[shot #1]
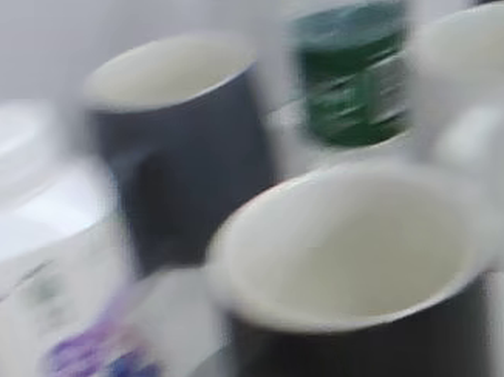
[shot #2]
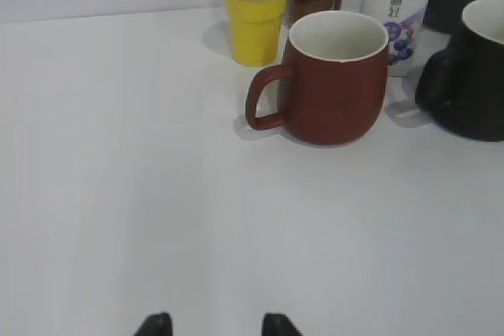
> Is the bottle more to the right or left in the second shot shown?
right
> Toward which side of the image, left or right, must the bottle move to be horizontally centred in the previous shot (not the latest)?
right
